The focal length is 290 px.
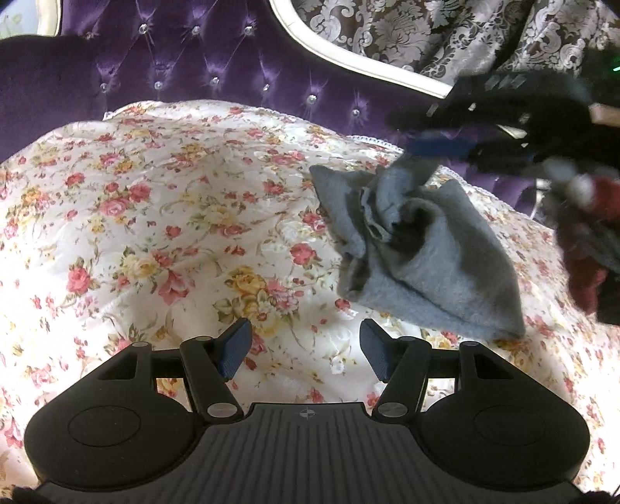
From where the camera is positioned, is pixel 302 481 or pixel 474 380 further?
pixel 474 380

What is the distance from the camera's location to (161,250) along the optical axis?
0.601 ft

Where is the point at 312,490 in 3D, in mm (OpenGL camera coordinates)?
(1, -40, -38)

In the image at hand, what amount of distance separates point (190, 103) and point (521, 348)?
0.534m

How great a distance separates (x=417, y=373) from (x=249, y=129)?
0.385 metres

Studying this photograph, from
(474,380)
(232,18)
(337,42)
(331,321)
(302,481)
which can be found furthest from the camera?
(337,42)

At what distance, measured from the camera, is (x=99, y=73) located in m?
0.310

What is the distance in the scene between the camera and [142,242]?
0.183 meters

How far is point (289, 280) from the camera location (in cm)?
20.3

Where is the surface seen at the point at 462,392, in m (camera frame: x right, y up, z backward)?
(0.041, -0.035, -0.062)

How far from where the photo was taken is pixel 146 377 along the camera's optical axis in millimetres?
69

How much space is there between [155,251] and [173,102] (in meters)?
0.344

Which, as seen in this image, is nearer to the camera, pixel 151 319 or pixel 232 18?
pixel 151 319

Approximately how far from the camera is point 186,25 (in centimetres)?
34.4

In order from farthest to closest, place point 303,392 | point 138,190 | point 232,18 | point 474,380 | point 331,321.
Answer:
point 232,18
point 138,190
point 331,321
point 303,392
point 474,380

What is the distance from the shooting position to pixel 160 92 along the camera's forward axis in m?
0.406

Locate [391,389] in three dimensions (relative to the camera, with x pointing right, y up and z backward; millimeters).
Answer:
(23, -35, -69)

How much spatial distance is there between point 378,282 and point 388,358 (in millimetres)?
115

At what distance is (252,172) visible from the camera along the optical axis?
0.954 ft

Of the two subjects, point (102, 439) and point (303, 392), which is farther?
point (303, 392)

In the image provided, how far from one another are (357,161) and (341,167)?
0.150 ft

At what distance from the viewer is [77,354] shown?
5.22 inches

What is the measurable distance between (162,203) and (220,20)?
399 mm
